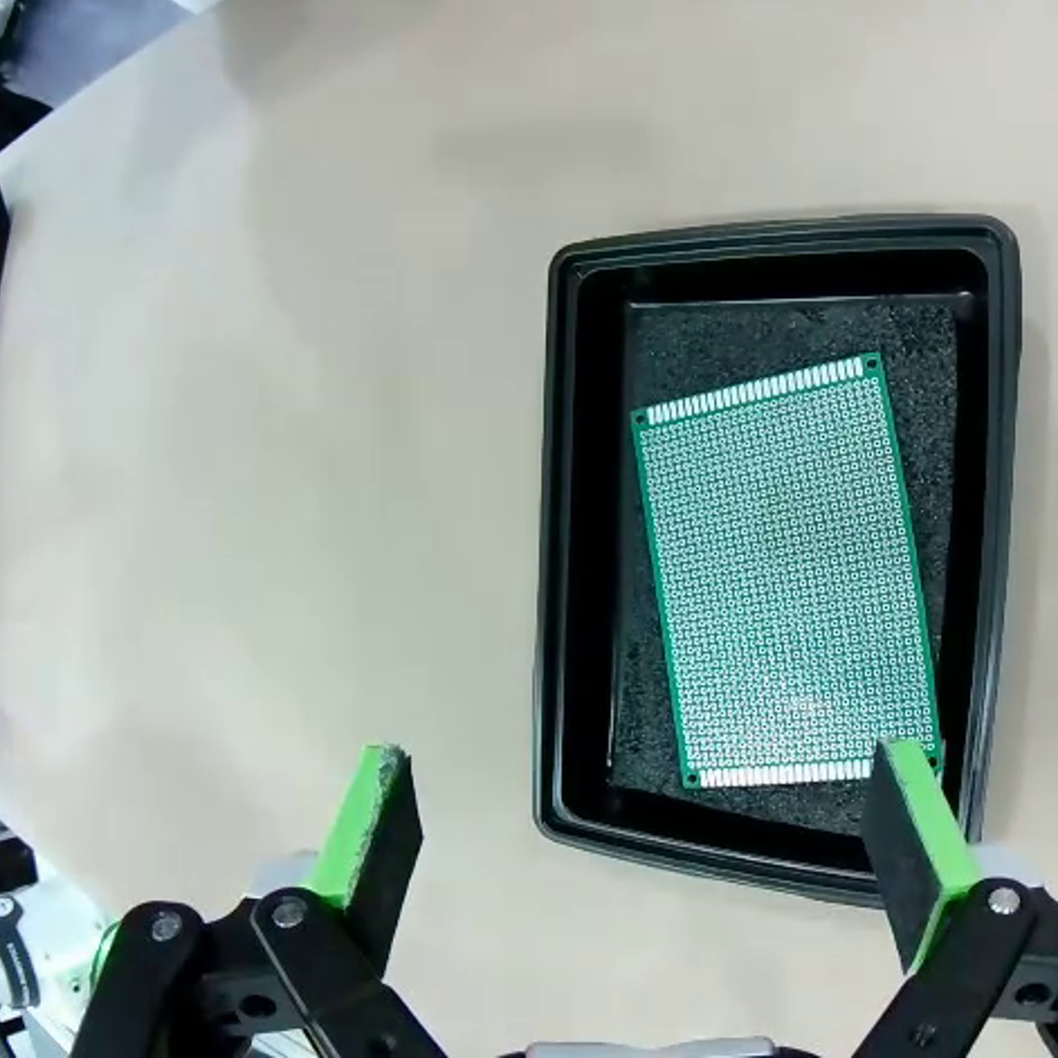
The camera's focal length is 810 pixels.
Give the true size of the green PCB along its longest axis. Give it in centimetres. approx. 11.9cm
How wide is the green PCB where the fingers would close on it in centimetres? approx. 7.8cm
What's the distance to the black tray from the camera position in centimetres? approx. 19.6cm
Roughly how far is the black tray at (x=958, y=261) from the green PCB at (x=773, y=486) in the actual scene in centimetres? approx. 8.3cm
